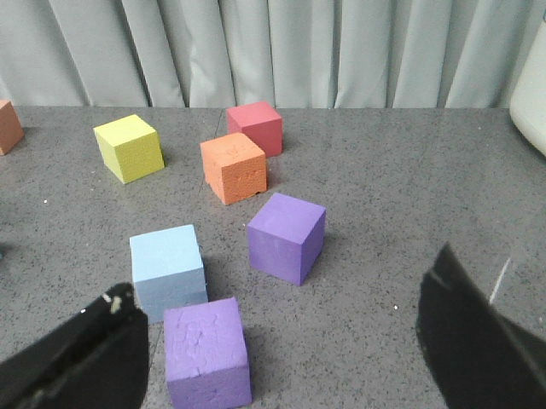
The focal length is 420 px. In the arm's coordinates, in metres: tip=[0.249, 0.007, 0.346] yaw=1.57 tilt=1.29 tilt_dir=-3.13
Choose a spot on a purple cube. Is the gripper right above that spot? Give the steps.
Purple cube: pixel (285, 232)
Spot straight below the gripper: below the picture
Error right in the picture: about 0.002 m
Error up in the picture: about 0.225 m
Picture right, in the arm's axes = (cos(yaw), sin(yaw)) = (cos(1.57), sin(1.57)) = (0.001, 1.000)
Picture up, in the arm's axes = (-sin(yaw), cos(yaw)) = (-1.000, 0.001)
Move = error right * picture right + error up * picture up = 0.002 * (0.001, 1.000) + 0.225 * (-1.000, 0.001) = (-0.225, 0.002) m
New position = tip + move = (0.249, 0.007) + (-0.225, 0.002) = (0.024, 0.009) m
Length of the move = sqrt((-0.225)^2 + 0.002^2) = 0.225 m
Lined up (within 0.02 m)? 0.225 >= 0.02, so no
